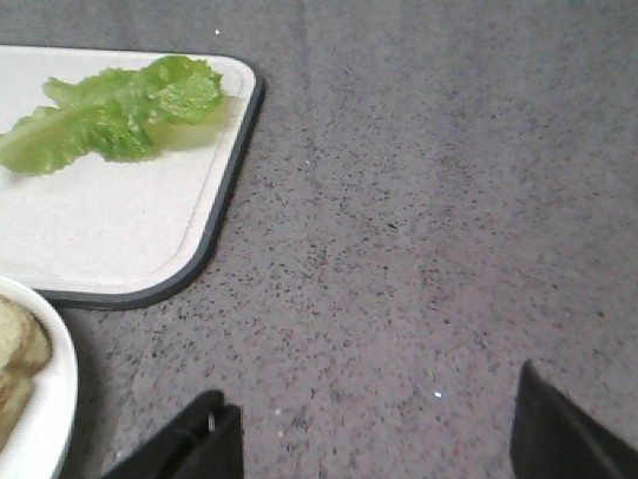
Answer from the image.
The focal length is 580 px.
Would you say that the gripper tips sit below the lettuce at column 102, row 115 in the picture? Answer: Yes.
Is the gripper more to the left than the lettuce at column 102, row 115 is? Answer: no
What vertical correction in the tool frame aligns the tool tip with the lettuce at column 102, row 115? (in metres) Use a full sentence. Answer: The TCP, moving up or down in the tool frame to center on the lettuce at column 102, row 115, needs to go 0.030 m up.
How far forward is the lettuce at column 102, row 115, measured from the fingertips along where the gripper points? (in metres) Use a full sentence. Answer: Measured along the approach axis, the fingertips are short of the lettuce at column 102, row 115 by 0.303 m.
